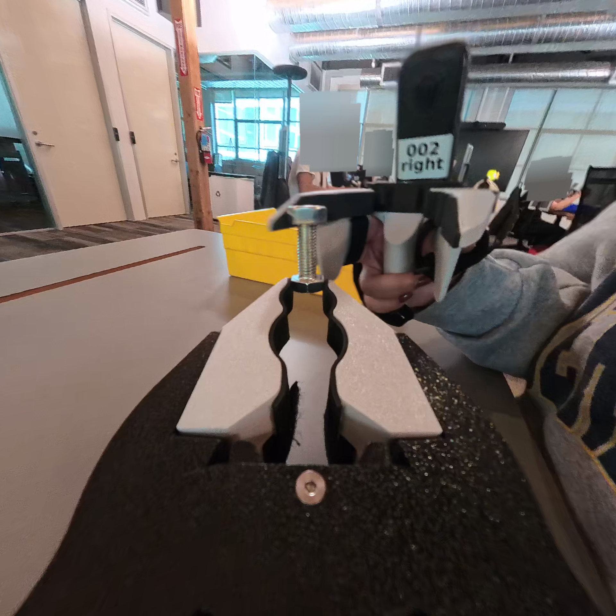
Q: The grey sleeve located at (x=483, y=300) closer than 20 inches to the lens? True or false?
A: True.
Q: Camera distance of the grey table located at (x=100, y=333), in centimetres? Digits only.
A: 28.2
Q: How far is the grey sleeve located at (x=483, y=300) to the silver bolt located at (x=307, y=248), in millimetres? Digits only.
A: 203
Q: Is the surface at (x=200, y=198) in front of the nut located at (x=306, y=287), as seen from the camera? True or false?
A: False.
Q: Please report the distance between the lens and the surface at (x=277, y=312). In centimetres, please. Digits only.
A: 10.5
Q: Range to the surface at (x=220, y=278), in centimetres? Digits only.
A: 45.7
